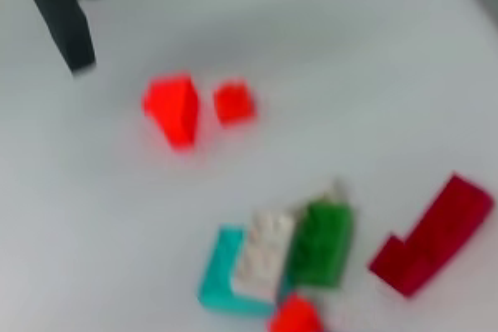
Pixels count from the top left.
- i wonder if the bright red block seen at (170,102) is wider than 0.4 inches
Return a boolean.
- True
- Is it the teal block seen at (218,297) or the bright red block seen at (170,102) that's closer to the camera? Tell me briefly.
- the teal block
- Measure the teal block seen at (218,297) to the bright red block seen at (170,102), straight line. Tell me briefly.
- Approximately 4.0 inches.
